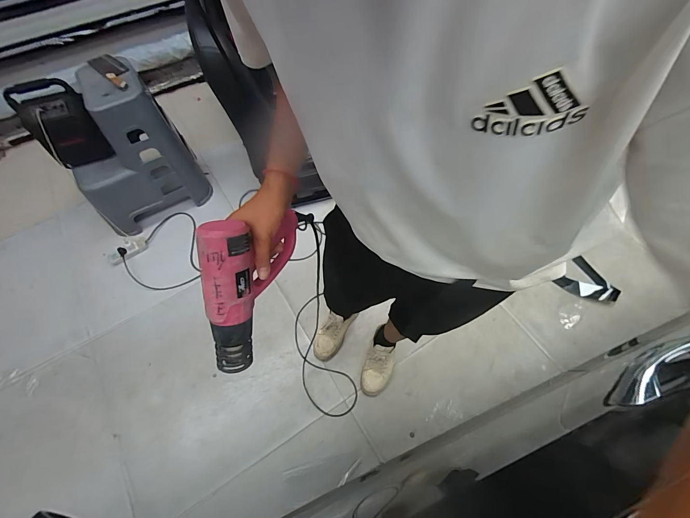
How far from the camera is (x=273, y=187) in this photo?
1.542ft

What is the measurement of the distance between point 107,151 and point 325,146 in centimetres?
143.1

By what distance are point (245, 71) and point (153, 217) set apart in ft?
2.716

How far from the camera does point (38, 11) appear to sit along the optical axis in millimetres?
1645

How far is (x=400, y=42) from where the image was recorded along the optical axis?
0.558 feet

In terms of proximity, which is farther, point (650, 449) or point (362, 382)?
point (362, 382)

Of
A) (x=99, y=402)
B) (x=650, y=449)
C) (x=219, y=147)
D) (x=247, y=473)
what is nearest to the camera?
(x=650, y=449)

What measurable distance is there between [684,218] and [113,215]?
68.66 inches

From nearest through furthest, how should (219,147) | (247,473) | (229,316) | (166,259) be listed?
(229,316) < (247,473) < (166,259) < (219,147)

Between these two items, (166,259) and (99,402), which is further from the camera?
(166,259)

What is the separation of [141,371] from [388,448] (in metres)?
1.000

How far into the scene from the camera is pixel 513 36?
0.470 ft

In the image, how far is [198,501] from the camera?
3.424 ft

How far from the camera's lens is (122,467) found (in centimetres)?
119.7

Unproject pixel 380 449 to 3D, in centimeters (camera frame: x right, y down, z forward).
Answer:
(12.3, 66.9, 112.7)

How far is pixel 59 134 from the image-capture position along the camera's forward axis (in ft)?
3.804

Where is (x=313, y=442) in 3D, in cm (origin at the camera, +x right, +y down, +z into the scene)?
(-11.0, 64.3, 112.3)

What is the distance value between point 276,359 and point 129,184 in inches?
39.25

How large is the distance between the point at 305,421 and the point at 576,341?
113.1 cm

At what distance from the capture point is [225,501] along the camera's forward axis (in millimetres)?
1037

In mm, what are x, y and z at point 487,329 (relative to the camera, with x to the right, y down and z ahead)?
(611, 301, 1369)

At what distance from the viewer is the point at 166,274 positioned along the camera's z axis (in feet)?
4.831

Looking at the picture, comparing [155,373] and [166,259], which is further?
[166,259]
